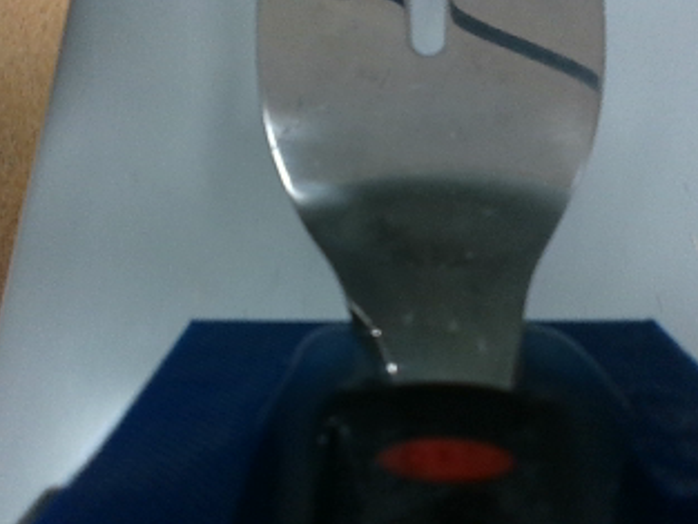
Query: So how much further back is pixel (7, 161) than pixel (110, 239), then in centimetres? Spell it out.
Result: twenty-seven centimetres
Query: If I drew a straight line from pixel (7, 161) to pixel (21, 455), how long would it be in centimetres? Spell it out.
Result: thirty-three centimetres
Query: Find the distance between pixel (21, 455) and the camera. Give it in centimetres. Spell it out.
Result: fourteen centimetres
Query: How far is pixel (181, 81) from where the picture was taken in centimetres? Spell it out.
Result: sixteen centimetres
Query: How far does pixel (148, 101) lie from the point of view of this shot in centimetres? Spell it out.
Result: sixteen centimetres
Query: What distance is there between pixel (148, 101) and pixel (110, 239) in centimetres? Spell it out.
Result: four centimetres
